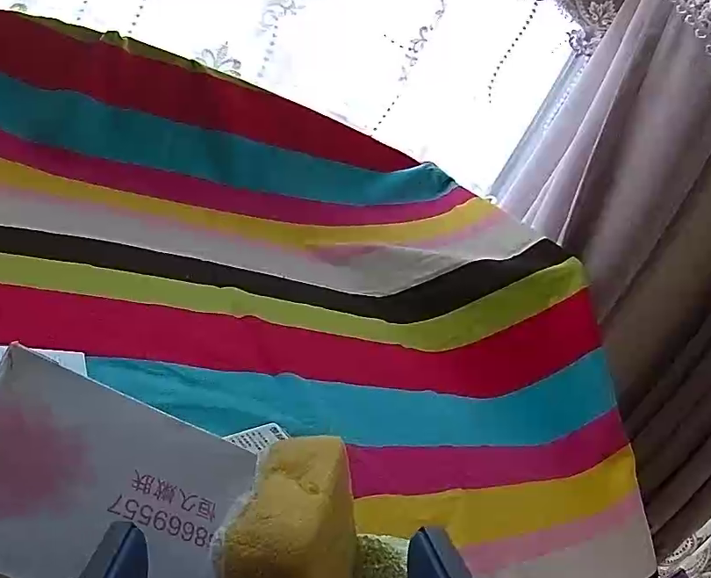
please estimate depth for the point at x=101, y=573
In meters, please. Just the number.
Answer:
0.08
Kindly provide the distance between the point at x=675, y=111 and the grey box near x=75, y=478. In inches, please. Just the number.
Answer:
27
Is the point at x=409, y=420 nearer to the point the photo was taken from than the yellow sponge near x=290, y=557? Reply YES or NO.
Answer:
NO
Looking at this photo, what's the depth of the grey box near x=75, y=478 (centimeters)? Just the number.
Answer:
13
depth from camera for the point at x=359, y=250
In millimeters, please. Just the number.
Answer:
636
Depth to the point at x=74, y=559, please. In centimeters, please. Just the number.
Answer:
11
